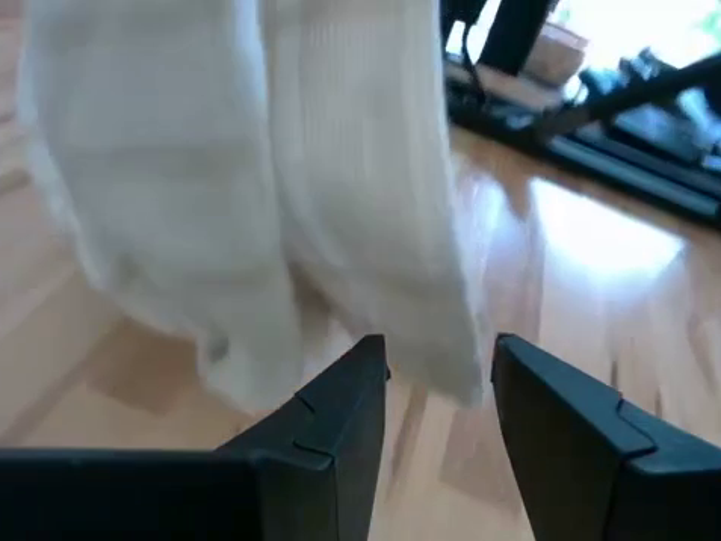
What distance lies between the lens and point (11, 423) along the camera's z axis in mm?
215

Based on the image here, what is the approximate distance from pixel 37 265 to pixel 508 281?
0.975ft

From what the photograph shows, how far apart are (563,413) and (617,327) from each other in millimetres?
322

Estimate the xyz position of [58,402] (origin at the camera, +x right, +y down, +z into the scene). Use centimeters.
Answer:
(-13.7, 6.0, 22.5)

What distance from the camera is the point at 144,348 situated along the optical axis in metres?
0.254

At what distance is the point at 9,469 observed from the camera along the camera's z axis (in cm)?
3.6

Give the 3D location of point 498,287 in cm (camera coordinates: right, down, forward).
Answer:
(9.9, 1.2, 34.7)

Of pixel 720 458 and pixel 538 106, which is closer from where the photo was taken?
pixel 720 458

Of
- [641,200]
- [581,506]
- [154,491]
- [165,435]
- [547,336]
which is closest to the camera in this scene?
[154,491]

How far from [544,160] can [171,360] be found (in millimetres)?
405

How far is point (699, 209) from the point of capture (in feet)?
1.544

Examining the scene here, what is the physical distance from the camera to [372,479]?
86 mm

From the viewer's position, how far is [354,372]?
83mm

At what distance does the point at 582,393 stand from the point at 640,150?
531 millimetres

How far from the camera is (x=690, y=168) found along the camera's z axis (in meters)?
0.500

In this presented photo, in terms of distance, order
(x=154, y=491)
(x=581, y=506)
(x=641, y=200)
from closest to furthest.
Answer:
(x=154, y=491) → (x=581, y=506) → (x=641, y=200)

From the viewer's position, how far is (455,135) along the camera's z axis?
1.594 ft

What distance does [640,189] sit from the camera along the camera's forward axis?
18.86 inches

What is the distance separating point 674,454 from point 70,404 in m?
0.243

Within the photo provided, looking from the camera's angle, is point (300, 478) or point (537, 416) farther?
point (537, 416)

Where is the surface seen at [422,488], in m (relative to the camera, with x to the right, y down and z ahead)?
(0.030, 0.106, 0.235)

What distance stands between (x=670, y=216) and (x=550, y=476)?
50.2 cm
